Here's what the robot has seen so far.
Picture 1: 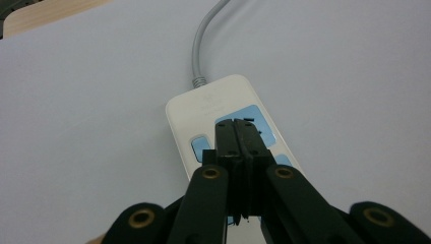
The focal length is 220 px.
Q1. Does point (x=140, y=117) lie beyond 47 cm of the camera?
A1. No.

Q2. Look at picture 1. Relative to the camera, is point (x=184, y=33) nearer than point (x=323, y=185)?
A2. No.

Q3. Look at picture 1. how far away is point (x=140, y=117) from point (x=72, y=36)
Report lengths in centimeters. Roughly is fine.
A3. That's roughly 15 cm.

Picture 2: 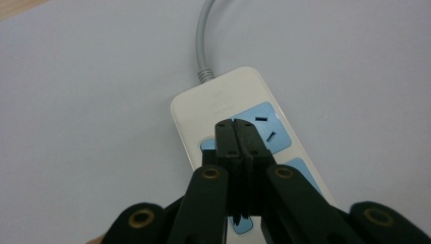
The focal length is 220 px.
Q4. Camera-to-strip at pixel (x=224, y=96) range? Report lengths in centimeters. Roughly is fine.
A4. The depth is 16 cm.

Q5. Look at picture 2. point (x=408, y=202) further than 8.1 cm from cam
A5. Yes.

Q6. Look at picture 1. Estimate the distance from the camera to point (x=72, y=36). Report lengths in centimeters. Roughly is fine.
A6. The depth is 26 cm.

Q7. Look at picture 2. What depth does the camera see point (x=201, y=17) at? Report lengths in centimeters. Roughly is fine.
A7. Roughly 21 cm.

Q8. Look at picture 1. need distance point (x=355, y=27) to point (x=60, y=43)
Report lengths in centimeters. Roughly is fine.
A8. 34 cm or so.

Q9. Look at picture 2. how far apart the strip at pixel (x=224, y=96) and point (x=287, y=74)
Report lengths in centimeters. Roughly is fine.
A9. I'd say 7 cm.

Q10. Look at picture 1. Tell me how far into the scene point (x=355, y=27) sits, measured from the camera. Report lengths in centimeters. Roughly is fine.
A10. Around 24 cm.

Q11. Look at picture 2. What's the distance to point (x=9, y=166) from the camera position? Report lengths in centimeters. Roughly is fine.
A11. Roughly 19 cm.

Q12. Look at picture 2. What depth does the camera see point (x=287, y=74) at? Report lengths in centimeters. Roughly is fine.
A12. Maybe 19 cm.

